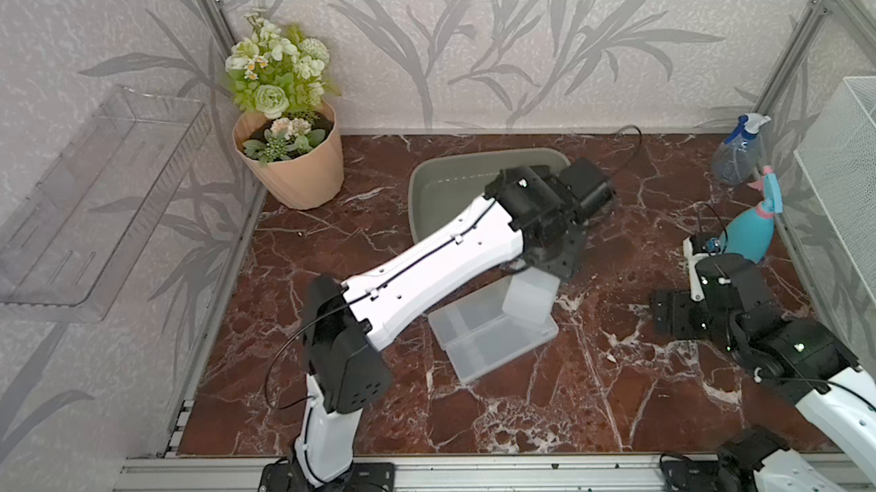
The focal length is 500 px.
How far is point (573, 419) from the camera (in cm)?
81.9
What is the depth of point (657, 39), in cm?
108.7
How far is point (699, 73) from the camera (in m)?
1.161
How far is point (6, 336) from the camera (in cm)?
59.6
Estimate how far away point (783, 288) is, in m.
0.975
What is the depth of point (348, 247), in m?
1.037
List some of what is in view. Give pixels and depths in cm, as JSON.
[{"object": "teal pink-trigger spray bottle", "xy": [756, 227], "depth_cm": 93.3}, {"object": "terracotta flower pot", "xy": [304, 181], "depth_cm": 97.9}, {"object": "aluminium cage frame", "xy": [137, 490], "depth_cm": 76.3}, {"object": "artificial white green flowers", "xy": [277, 78], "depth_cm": 92.4}, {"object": "clear blue-capped spray bottle", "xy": [733, 162], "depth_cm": 116.4}]
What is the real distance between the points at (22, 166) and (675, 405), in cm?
99.0
